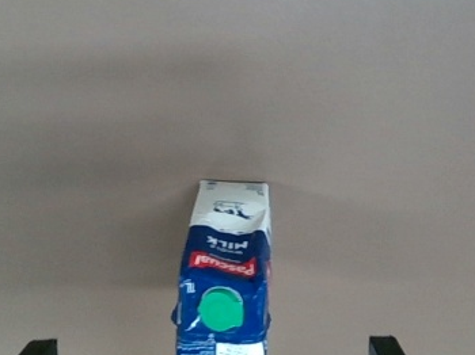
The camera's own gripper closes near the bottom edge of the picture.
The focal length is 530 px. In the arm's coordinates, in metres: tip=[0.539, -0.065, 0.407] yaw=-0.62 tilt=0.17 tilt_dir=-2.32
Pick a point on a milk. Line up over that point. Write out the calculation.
Milk: at (221, 290)
Going straight down, the gripper lands at: (242, 103)
Gap right in the picture ≈ -0.013 m
Gap up in the picture ≈ -0.110 m
Picture right, in the arm's axes = (cos(yaw), sin(yaw)) = (cos(-0.62), sin(-0.62)) = (0.814, -0.581)
Picture up, in the arm's axes = (-sin(yaw), cos(yaw)) = (0.581, 0.814)
Move = gap right × picture right + gap up × picture up = -0.013 × (0.814, -0.581) + (-0.110) × (0.581, 0.814) = (-0.074, -0.082) m
Goal = tip + move = (0.539, -0.065) + (-0.074, -0.082) = (0.465, -0.147) m
Length of the move = √((-0.074)² + (-0.082)²) = 0.110 m
Lined up before the move (within 0.02 m)? 0.110 ≥ 0.02, so no
